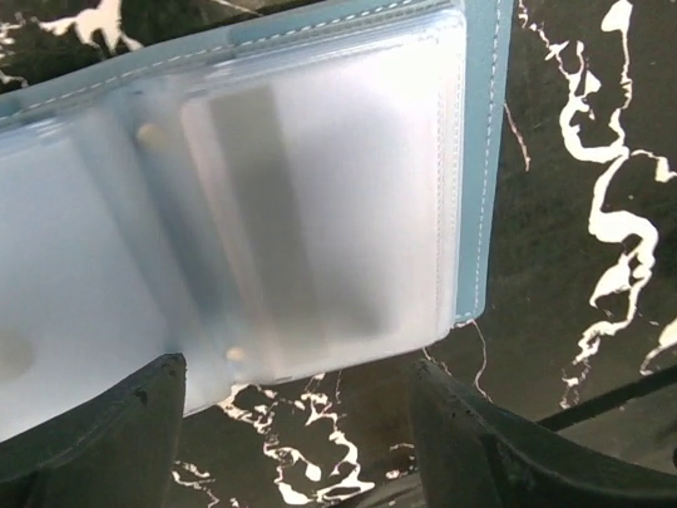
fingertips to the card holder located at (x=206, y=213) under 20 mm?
no

